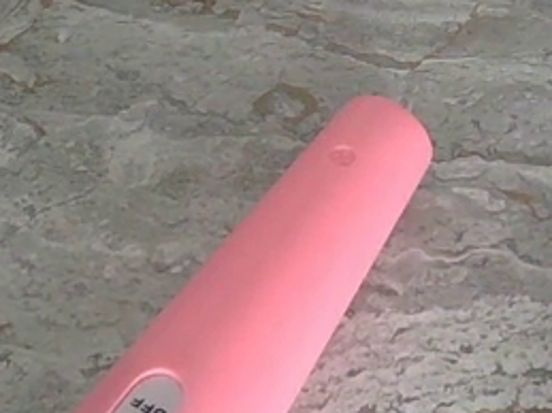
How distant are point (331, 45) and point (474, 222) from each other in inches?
2.35

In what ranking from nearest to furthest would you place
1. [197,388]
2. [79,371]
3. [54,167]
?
[197,388], [79,371], [54,167]

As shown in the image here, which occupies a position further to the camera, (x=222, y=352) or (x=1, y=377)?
(x=1, y=377)

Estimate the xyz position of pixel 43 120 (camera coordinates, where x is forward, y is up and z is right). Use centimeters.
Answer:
(19.6, 2.0, -5.3)

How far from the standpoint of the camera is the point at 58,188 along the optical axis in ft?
0.61

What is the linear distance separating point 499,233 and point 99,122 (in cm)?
9.4

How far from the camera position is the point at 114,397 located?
0.12 meters

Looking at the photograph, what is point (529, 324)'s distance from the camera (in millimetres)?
159

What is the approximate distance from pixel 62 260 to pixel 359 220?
0.212 ft

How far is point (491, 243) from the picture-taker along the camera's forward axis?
16.9 cm

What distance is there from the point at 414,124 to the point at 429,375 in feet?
0.16

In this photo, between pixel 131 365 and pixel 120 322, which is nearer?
pixel 131 365

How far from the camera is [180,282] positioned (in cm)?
17.0

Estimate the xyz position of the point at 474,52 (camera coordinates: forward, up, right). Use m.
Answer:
(0.198, 0.038, 0.048)

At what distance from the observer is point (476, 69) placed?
7.69 inches

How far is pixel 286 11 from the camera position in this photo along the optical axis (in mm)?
210

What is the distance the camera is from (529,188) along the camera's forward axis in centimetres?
17.6

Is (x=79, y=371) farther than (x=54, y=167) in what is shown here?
No

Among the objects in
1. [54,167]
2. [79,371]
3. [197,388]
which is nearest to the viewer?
[197,388]

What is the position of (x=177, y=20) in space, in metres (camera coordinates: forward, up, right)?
(0.211, 0.047, -0.025)

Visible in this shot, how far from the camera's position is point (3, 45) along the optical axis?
210mm
